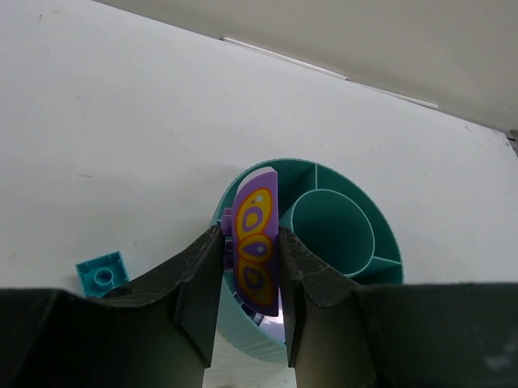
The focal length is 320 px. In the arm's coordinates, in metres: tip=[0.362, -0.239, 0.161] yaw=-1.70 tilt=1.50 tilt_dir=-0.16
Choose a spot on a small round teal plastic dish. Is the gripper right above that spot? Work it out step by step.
Small round teal plastic dish: pixel (337, 221)
Where the gripper would land: (248, 232)
Offset right in the image ≈ 0.084 m
Offset up in the image ≈ 0.049 m
Image right, in the arm's axes = (cos(yaw), sin(yaw)) = (cos(-1.70), sin(-1.70)) = (-0.129, -0.992)
Image up, in the arm's axes = (-sin(yaw), cos(yaw)) = (0.992, -0.129)
Move = offset right × image right + offset up × image up = 0.084 × (-0.129, -0.992) + 0.049 × (0.992, -0.129) = (0.038, -0.090) m
Target = tip + move = (0.362, -0.239) + (0.038, -0.090) = (0.400, -0.329) m
Distance to move = √(0.038² + (-0.090)²) = 0.098 m
Lined up (within 0.02 m)? 0.098 ≥ 0.02, so no
